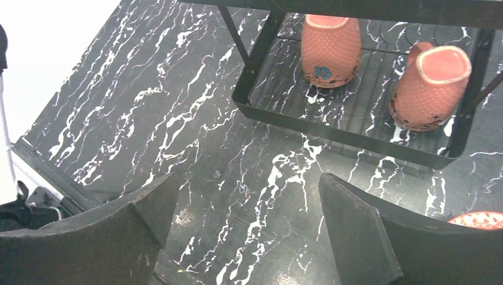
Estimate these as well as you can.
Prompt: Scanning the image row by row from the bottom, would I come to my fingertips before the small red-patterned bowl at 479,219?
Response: No.

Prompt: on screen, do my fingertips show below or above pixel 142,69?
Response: Below.

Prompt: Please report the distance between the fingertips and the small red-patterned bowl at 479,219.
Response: Roughly 0.262m.

